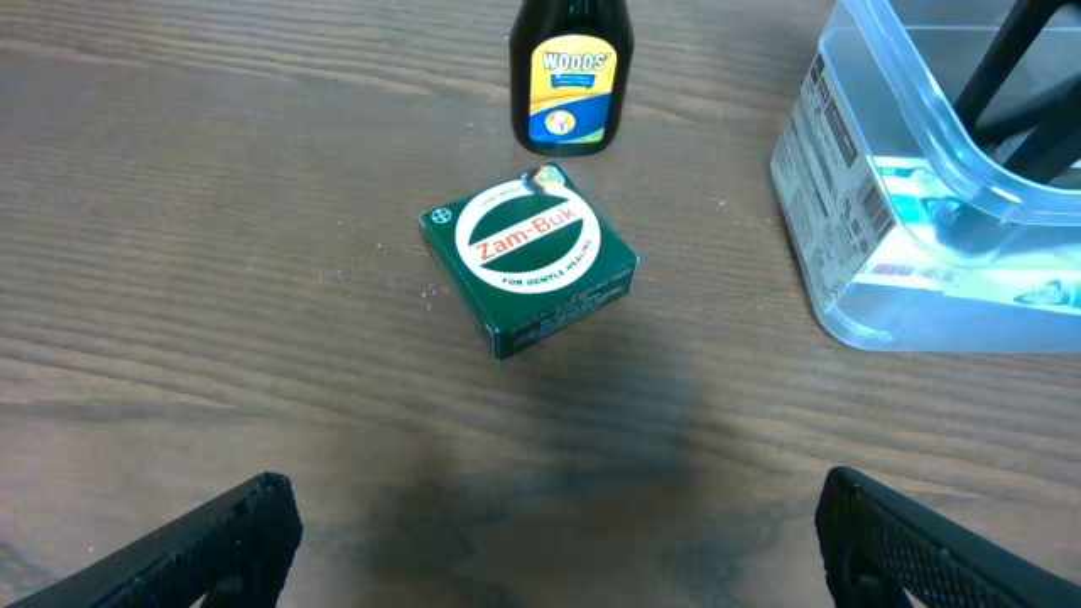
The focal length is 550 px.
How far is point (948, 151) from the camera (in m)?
0.152
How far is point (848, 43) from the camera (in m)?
0.194
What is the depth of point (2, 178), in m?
0.255
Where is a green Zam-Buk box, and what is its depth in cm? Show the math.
Pixel: (527, 267)
Endpoints: (459, 289), (597, 214)
Span in pixels = sqrt((597 - 459)^2 + (289 - 214)^2) = 157 px
True span: about 6.3 cm
Depth = focal length * true span / span in pixels = 550 * 6.3 / 157 = 22.1 cm
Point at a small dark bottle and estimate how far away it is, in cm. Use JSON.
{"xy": [571, 76], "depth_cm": 23.4}
